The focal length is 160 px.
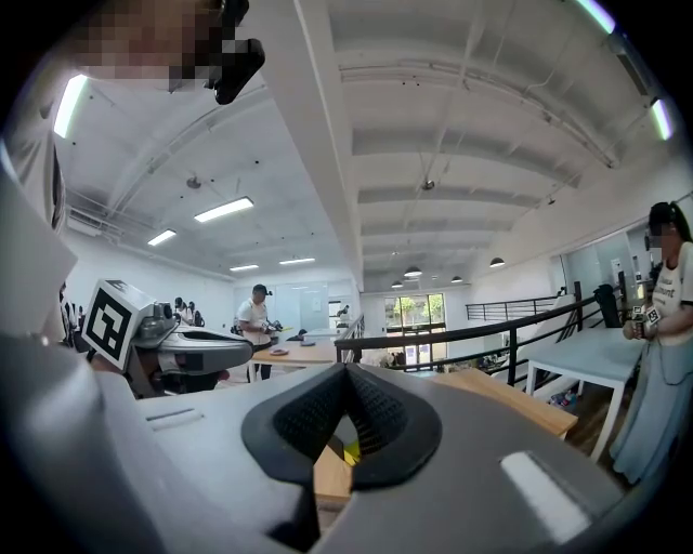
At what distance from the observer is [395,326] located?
20.849 feet

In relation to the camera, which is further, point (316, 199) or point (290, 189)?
point (316, 199)

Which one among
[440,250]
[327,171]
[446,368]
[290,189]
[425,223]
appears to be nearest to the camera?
[327,171]

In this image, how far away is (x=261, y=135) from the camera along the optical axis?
176.7cm

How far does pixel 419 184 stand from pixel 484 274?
523.0 centimetres

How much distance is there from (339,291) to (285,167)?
14.586 feet

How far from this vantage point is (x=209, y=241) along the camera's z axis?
4.69 m

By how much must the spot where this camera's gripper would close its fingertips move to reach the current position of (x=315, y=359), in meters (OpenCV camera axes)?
(-0.297, 0.750, 1.444)

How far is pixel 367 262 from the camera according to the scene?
253.56 inches

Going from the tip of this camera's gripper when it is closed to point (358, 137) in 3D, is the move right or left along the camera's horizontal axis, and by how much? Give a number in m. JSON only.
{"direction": "right", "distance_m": 0.206}

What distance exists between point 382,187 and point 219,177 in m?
3.35

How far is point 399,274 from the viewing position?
6.75 meters

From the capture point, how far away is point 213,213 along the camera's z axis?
84.83 inches

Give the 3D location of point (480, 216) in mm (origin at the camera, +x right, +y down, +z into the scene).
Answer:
(4298, -2032, 4204)

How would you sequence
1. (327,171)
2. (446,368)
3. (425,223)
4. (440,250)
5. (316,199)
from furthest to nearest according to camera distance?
(446,368) → (440,250) → (425,223) → (316,199) → (327,171)

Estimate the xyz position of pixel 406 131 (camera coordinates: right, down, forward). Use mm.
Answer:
(903, -2216, 1862)

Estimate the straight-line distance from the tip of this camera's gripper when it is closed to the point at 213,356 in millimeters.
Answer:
136

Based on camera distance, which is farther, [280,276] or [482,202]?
[280,276]

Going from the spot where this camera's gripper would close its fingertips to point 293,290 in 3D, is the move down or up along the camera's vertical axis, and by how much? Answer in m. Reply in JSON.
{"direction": "down", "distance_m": 0.343}

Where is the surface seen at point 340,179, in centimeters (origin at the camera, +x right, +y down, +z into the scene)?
(-3.8, -74.1, 108.9)

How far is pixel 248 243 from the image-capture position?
534.8cm

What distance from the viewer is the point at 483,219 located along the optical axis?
14.126 ft

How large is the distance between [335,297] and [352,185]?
4.02 metres

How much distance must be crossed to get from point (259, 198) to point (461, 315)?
8.27m

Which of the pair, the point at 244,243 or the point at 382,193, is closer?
the point at 382,193

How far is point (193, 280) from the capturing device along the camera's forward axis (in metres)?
4.78

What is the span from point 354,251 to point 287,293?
14.296ft
